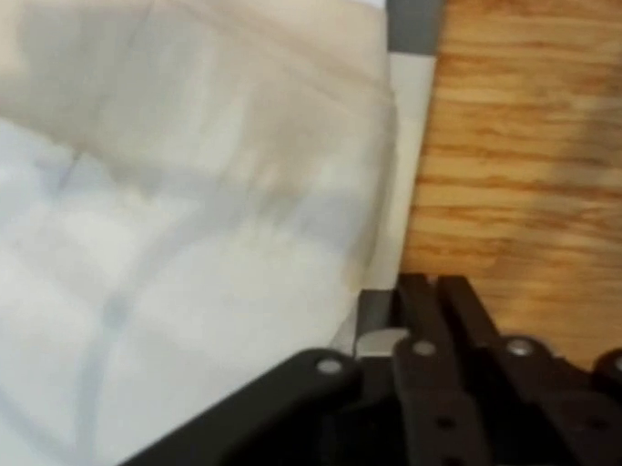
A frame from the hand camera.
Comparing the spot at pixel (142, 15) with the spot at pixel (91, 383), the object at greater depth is the spot at pixel (91, 383).
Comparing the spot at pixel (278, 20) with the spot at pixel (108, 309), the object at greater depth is the spot at pixel (108, 309).
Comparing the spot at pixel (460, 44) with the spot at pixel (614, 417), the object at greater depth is the spot at pixel (460, 44).
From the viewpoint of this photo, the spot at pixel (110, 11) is 14.3 centimeters away.
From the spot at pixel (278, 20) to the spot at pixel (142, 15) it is 2.9 centimeters.
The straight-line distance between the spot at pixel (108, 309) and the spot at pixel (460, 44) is 10.5 centimeters.
